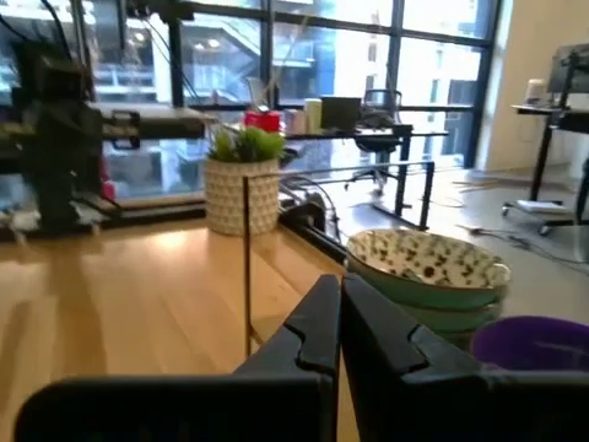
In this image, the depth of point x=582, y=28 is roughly 4557 mm.
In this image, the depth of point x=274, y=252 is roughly 632 mm.
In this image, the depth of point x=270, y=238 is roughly 684 mm.
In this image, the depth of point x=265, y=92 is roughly 3003 mm.
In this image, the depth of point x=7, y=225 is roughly 654 mm.
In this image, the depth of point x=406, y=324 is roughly 73 mm.
